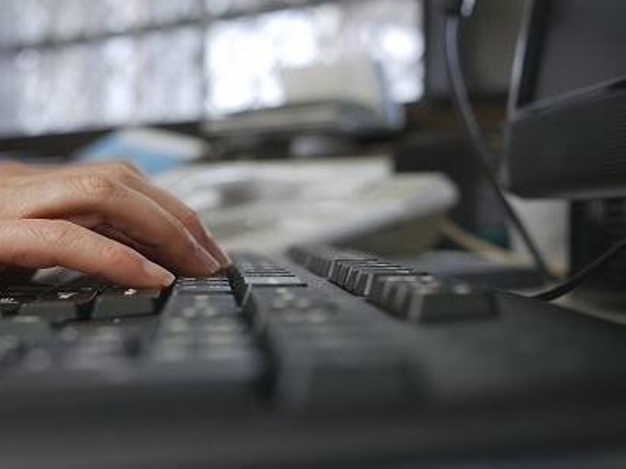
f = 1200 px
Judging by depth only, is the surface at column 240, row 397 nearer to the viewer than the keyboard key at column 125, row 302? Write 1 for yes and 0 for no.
1
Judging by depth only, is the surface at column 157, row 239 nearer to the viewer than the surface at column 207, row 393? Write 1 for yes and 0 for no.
0
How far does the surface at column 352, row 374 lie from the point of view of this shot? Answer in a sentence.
Seen from the camera, the surface at column 352, row 374 lies at a depth of 10.6 inches.
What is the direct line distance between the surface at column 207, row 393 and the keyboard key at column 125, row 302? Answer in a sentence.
The vector from the surface at column 207, row 393 to the keyboard key at column 125, row 302 has a length of 3.8 inches.
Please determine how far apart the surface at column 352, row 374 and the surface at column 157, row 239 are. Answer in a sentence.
A string stretched from the surface at column 352, row 374 to the surface at column 157, row 239 would measure 7.8 inches.
